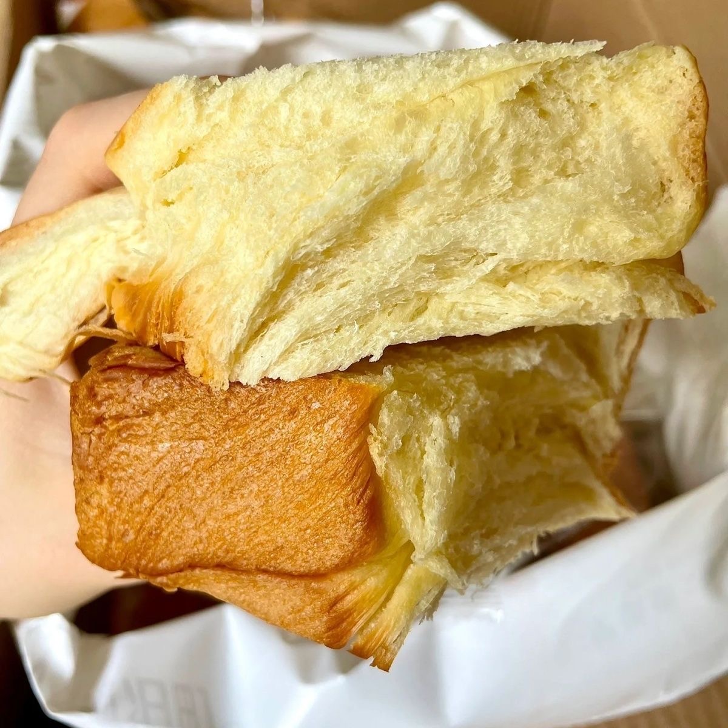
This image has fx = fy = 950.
Q1. How far off is the bread at <350, 473> from whoever took this picture?
A) 3.1 in
B) 10.2 in
C) 6.9 in
D) 4.6 in
A1. C

